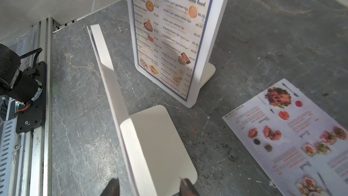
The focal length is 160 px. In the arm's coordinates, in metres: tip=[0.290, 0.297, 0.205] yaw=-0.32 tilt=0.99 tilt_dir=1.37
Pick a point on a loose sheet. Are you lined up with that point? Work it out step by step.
Loose sheet: pixel (306, 144)
Spot straight below the gripper: (152, 185)
Offset right in the picture ≈ 0.213 m
Offset up in the picture ≈ 0.059 m
Picture right, in the arm's axes = (cos(yaw), sin(yaw)) = (cos(-0.32), sin(-0.32)) = (0.949, -0.315)
Picture up, in the arm's axes = (-sin(yaw), cos(yaw)) = (0.315, 0.949)
Move = offset right * picture right + offset up * picture up = 0.213 * (0.949, -0.315) + 0.059 * (0.315, 0.949) = (0.221, -0.011) m
Target = tip + move = (0.290, 0.297) + (0.221, -0.011) = (0.511, 0.286) m
Distance to move = sqrt(0.221^2 + (-0.011)^2) = 0.221 m
Lined up (within 0.02 m)? 0.221 >= 0.02, so no
